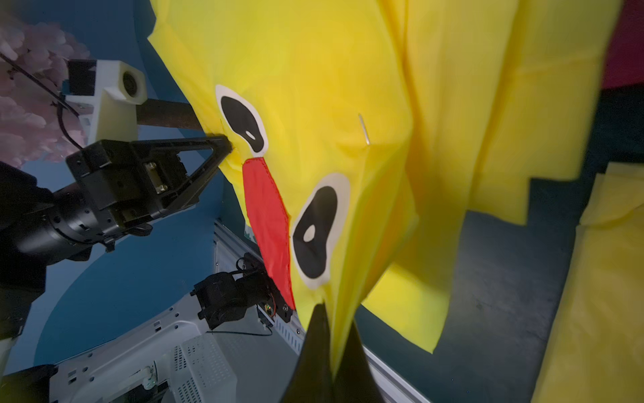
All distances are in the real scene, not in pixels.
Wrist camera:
Question: Distance, the spot at pixel (280, 15) to the spot at pixel (195, 240)?
Answer: around 0.739 m

Question: distance from camera to the spot at pixel (280, 15)?
Answer: around 0.126 m

Question: Next, the distance between the spot at pixel (548, 383) and the spot at pixel (321, 301).
Answer: around 0.279 m

Question: Say the depth of the spot at pixel (548, 383).
Answer: around 0.213 m

Question: I'd like to know the distance between the spot at pixel (196, 187) and the spot at pixel (456, 351).
Answer: around 0.337 m

Question: What's the depth of the spot at pixel (547, 346) in this frame?
Answer: around 0.215 m

Question: From the camera's viewpoint, is the spot at pixel (321, 301) closer in than the spot at pixel (456, 351)?
Answer: yep

